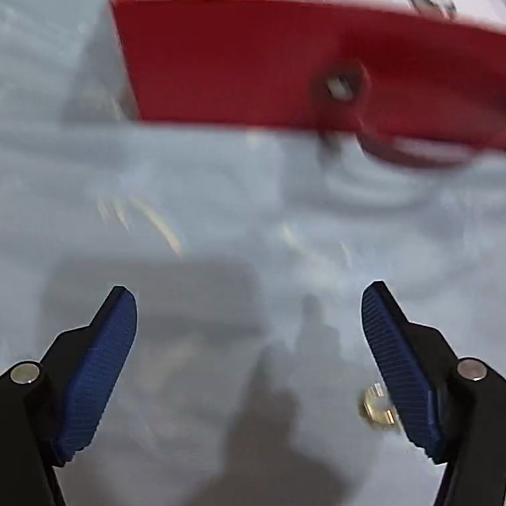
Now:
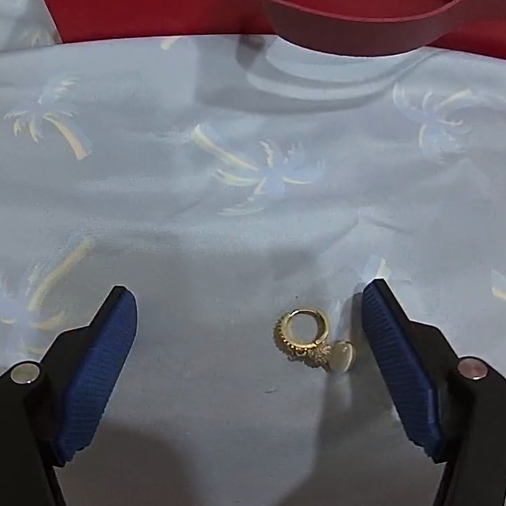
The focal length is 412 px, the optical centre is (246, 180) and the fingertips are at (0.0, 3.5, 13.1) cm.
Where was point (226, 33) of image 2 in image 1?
[305, 128]
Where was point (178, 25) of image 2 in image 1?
[263, 121]
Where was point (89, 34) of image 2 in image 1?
[172, 117]
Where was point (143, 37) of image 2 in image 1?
[226, 125]
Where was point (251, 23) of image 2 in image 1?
[328, 122]
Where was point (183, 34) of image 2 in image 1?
[265, 127]
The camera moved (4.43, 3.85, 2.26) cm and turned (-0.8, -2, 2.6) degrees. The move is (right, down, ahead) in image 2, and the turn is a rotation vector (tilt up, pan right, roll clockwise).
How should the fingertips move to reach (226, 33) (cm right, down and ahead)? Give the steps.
Match in image 1: (305, 128)
Lens distortion: small
With the camera's turn undone = (305, 128) rotated by (0.8, 2, -2.6) degrees = (317, 119)
Parallax in x = 317 - 226 = 91 px
Pixels from centre = 317 - 246 = 71 px
Depth = (focal length × move right - pixels from centre × move ahead) / parallax = (412 × 4.43 - 71 × 2.26) / 91 = (1825.16 - 160.46) / 91 = 1664.7 / 91 = 18.3 cm
Right of the camera ≈ -0.9 cm
Down from the camera ≈ -6.9 cm
Offset = (right, down, depth) - fingertips = (-0.9, -6.9, 18.3) - (0.0, 3.5, 13.1) = (-0.9, -10.4, 5.2) cm
Would the fingertips close on that exact spot? no
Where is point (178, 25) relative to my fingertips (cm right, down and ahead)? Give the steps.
Match in image 1: (263, 121)
Lens distortion: significant, but it mostly cancels in the depth
With the camera's turn undone = (263, 121) rotated by (0.8, 2, -2.6) degrees = (275, 114)
Parallax in x = 275 - 178 = 97 px
Pixels from centre = 275 - 246 = 29 px
Depth = (focal length × move right - pixels from centre × move ahead) / parallax = (412 × 4.43 - 29 × 2.26) / 97 = (1825.16 - 65.54) / 97 = 1759.62 / 97 = 18.1 cm
Right of the camera ≈ -3.2 cm
Down from the camera ≈ -7.3 cm
Offset = (right, down, depth) - fingertips = (-3.2, -7.3, 18.1) - (0.0, 3.5, 13.1) = (-3.2, -10.8, 5.0) cm
Would the fingertips close on that exact spot? no
